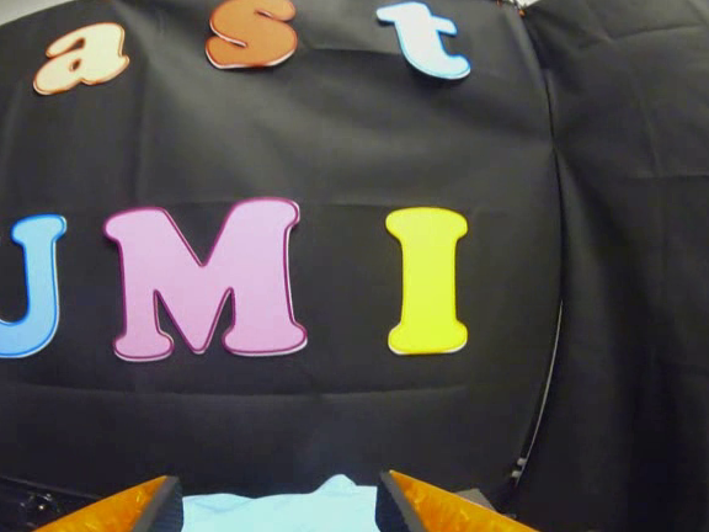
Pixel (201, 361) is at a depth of 63.7 cm.
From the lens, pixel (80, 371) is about 58.5 cm away.
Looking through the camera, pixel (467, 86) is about 76.2 cm away.
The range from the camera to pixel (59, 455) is 55.6 cm.
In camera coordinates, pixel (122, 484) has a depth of 57.9 cm.
